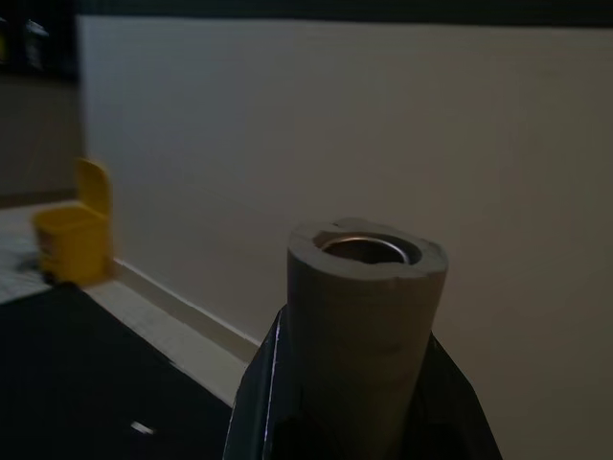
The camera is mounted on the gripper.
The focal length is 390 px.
Quick one: depth of the spot at (406, 246) (inches)? Reply in plain English.
=> Somewhere near 3 inches.
Please report the distance between the lens and the spot at (461, 379). Measure in inches. Reply in plain English.
=> It's roughly 3 inches from the lens.
Which of the two, the spot at (344, 425) or the spot at (323, 63), is further from the camera? Reply in plain English.
=> The spot at (323, 63) is the more distant one.
Checking: how far is the spot at (405, 64) from my camera right now (inches)? Reply in plain English.
=> Estimated at 33 inches.
the camera and the spot at (346, 241) more than 1.4 inches apart?
=> yes
Is the spot at (410, 378) less than 1.3 inches away from where the picture was taken?
=> no
